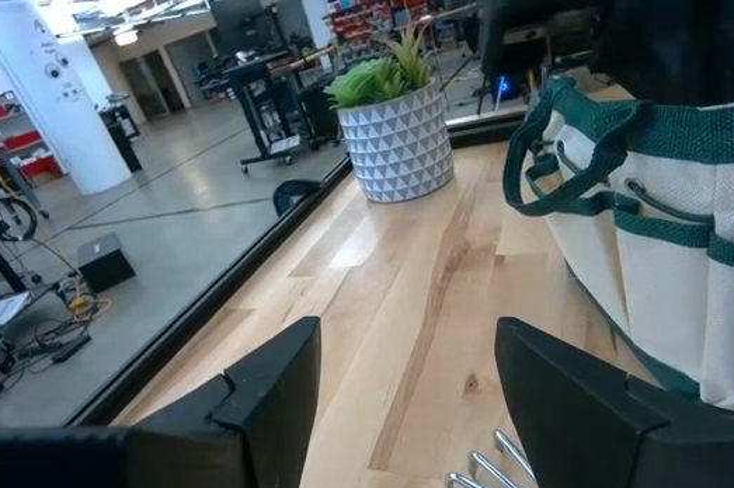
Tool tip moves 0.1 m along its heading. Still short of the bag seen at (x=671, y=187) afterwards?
no

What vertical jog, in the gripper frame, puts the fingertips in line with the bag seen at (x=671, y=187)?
0.020 m up

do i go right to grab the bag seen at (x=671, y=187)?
yes

